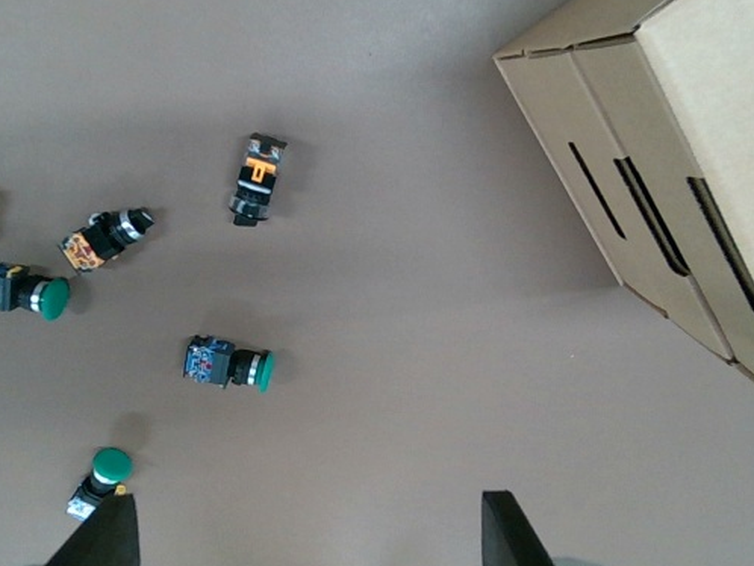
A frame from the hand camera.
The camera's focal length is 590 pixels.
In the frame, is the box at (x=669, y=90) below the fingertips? No.
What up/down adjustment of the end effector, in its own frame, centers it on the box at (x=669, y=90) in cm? Seen from the wrist camera, the box at (x=669, y=90) sits off the gripper axis vertically, at 13.4 centimetres up.
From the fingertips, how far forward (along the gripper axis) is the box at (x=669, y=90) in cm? The approach depth from the fingertips to the box at (x=669, y=90) is about 9.8 centimetres.
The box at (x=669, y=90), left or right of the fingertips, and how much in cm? The left-right offset of the box at (x=669, y=90) with respect to the end effector is 14.8 centimetres right.
